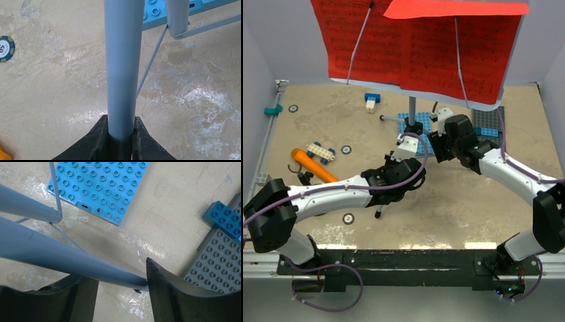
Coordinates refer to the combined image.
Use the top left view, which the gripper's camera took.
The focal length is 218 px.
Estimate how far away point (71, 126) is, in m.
0.275
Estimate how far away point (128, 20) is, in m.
0.068
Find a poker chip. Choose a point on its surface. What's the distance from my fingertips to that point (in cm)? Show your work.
Where the fingertips would meet: at (121, 119), depth ≈ 14.8 cm
Poker chip: at (2, 48), depth ≈ 31.2 cm
Forward = object depth - fingertip depth = 31.2 - 14.8 = 16.4 cm
Right of the fingertips ≈ -18.2 cm
Down from the fingertips ≈ -7.6 cm
Distance = √(forward² + right² + down²) = √(16.4² + (-18.2)² + (-7.6)²) = 25.7 cm
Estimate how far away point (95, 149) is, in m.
0.086
